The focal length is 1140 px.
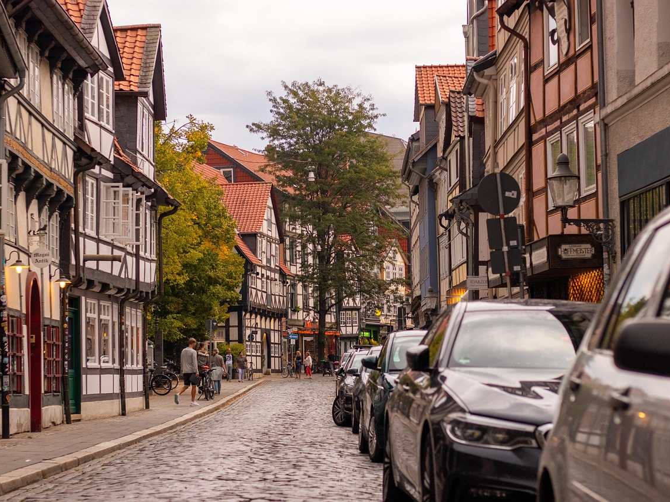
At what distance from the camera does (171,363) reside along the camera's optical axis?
5520 centimetres

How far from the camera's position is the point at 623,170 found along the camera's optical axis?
657 inches

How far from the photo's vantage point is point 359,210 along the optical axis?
6782 cm

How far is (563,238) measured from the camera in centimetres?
1831

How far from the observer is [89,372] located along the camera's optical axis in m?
27.2

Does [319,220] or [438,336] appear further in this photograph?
[319,220]

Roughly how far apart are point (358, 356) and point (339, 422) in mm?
1331

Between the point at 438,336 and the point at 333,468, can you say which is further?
the point at 333,468

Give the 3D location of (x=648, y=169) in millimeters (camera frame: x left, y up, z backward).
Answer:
(-4218, 1094, -15356)

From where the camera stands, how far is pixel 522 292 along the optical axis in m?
13.3

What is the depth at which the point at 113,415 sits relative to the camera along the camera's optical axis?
28792mm

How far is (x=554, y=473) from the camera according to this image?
403 cm

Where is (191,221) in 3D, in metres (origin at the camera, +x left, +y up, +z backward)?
(5.72, 1.17, -45.28)

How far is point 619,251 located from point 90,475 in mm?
8573

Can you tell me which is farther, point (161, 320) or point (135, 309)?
point (161, 320)

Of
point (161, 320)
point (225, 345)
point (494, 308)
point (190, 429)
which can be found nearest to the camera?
point (494, 308)

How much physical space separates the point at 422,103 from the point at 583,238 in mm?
36963

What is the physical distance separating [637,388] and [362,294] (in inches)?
2541

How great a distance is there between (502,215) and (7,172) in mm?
8905

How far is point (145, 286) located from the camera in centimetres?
3346

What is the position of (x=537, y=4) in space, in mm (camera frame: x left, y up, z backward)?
(-4126, 5026, -23215)

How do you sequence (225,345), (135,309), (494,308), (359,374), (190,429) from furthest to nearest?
(225,345)
(135,309)
(190,429)
(359,374)
(494,308)

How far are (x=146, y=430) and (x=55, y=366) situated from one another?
4047 millimetres
